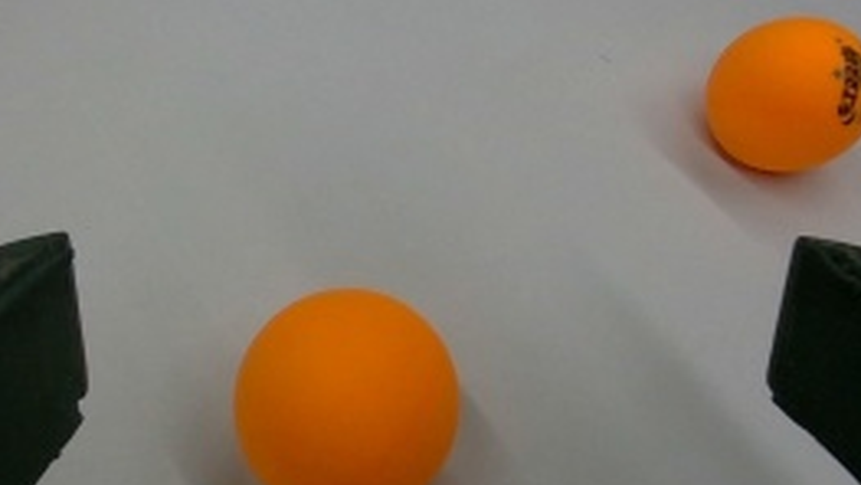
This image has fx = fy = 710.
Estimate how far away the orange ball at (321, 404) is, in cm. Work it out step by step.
Real size: about 3.7 cm
Edge pixels: (237, 404), (456, 404)
Size in the image = 456 - 237 = 219 px
Distance from the camera = focal length * real size / size in the image = 710 * 3.7 / 219 = 12.0 cm
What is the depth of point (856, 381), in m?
0.078
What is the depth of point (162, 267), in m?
0.161
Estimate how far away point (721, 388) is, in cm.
15.8
